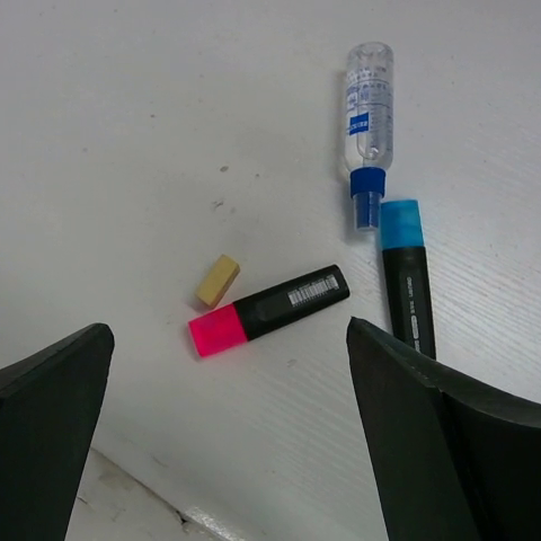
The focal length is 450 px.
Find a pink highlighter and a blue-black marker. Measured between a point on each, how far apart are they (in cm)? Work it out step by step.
Pink highlighter: at (271, 310), depth ≈ 28.3 cm
Blue-black marker: at (409, 277), depth ≈ 28.0 cm
Difference across the image ≈ 9.0 cm
Depth difference = 28.3 − 28.0 = 0.3 cm
Straight-line distance = √(difference across the image² + depth difference²) = √(9.0² + 0.3²) = 9.0 cm
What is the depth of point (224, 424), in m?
0.285
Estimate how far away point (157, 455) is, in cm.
28.4
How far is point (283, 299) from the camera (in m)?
0.284
